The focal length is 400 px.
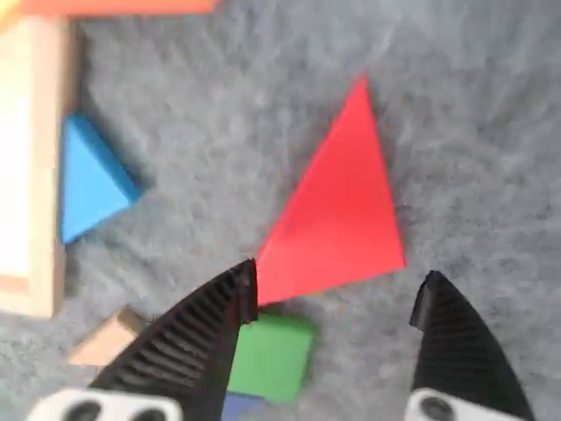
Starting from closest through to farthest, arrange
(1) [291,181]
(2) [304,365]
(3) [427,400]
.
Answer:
(3) [427,400] → (1) [291,181] → (2) [304,365]

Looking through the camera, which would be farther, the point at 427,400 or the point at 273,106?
the point at 273,106

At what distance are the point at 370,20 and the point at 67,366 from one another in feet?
0.58

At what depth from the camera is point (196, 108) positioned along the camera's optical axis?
0.13m

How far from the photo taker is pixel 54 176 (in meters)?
0.13

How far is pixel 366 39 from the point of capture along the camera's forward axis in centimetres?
11.9

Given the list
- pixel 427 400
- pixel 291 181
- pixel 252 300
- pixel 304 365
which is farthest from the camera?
pixel 304 365

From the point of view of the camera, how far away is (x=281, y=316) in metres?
0.16

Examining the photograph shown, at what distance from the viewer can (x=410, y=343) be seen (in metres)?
0.16

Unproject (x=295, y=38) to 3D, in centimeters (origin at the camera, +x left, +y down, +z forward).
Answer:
(-0.6, -5.0, 11.9)

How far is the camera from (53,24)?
11.2cm

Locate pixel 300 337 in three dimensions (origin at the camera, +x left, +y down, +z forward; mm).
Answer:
(-9, 50, 152)

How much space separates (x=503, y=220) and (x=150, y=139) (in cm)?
12.4

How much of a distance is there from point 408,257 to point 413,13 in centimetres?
8.1

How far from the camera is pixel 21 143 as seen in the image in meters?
0.13

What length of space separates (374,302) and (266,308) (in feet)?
0.14

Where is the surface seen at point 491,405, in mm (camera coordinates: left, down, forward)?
(-40, 37, 74)

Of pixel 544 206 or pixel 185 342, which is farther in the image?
pixel 544 206

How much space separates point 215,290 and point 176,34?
0.250ft

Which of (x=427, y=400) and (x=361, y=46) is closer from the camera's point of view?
(x=427, y=400)

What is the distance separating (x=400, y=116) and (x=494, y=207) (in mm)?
47

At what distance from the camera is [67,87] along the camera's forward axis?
121 millimetres

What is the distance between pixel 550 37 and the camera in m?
0.12
